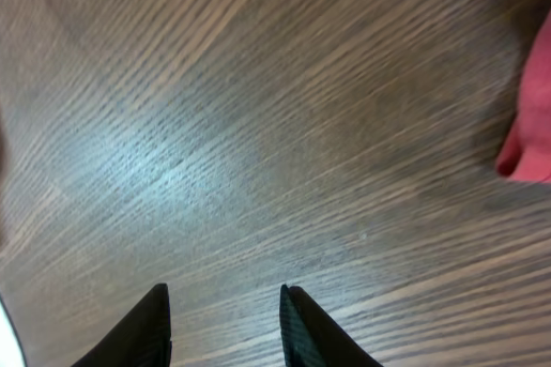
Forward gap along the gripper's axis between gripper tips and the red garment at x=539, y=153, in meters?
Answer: ~0.016m.
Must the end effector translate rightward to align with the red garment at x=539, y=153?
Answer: Yes.
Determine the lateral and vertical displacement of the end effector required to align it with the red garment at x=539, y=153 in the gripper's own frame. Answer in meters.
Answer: Right by 0.083m, up by 0.037m.
